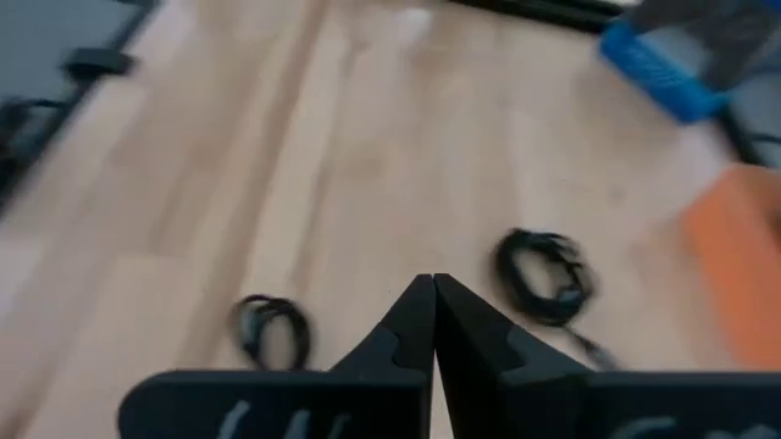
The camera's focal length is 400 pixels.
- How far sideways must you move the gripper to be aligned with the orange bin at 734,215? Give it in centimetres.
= 29.7 to the right
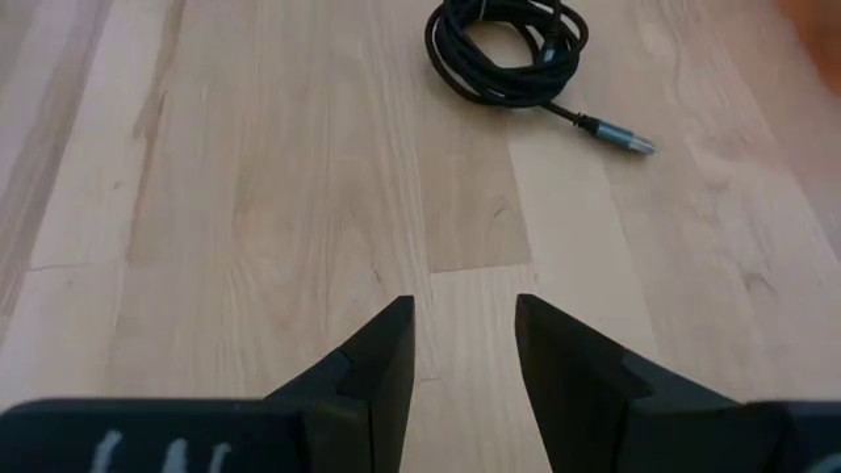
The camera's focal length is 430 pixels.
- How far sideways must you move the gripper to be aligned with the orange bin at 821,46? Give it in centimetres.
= 21.3 to the right
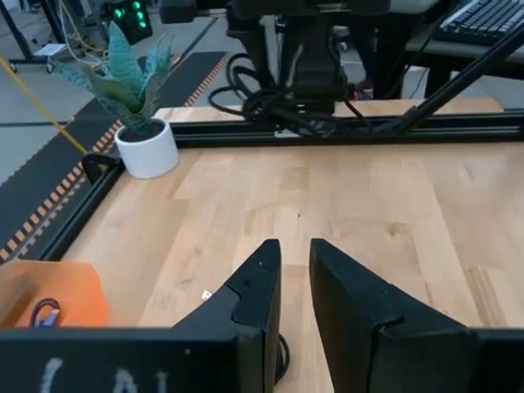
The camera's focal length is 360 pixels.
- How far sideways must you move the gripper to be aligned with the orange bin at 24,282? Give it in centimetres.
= 30.3 to the left
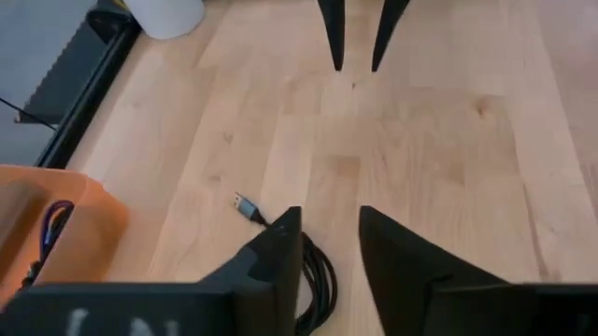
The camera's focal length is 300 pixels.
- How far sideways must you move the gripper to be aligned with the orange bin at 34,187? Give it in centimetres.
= 28.3 to the left
